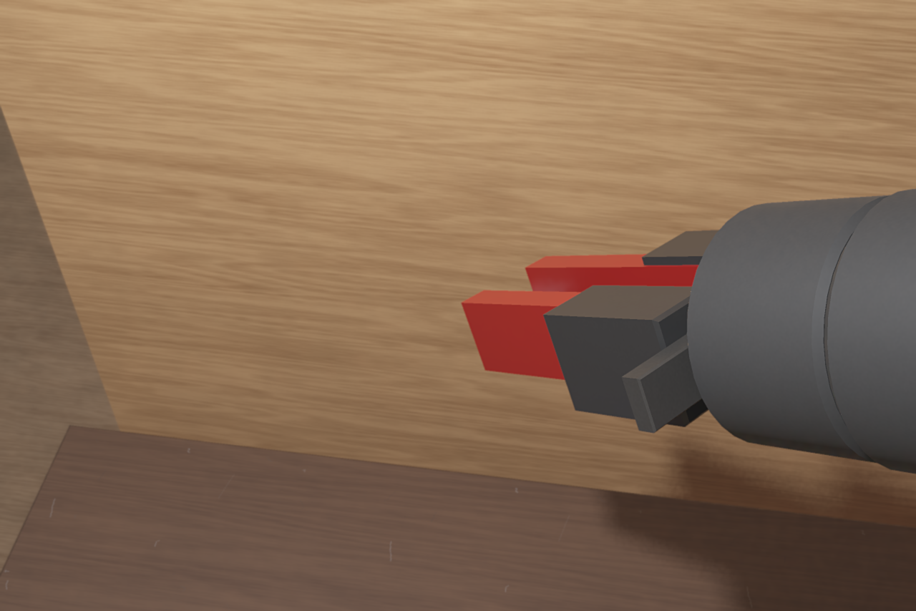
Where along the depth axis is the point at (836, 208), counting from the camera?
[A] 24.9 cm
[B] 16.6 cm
[A]
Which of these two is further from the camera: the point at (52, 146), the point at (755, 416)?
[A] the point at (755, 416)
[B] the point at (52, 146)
[B]
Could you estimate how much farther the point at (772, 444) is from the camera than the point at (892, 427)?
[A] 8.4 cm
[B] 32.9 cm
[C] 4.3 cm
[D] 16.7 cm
[C]
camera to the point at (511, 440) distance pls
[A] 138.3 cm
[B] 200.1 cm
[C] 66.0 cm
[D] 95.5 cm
[C]
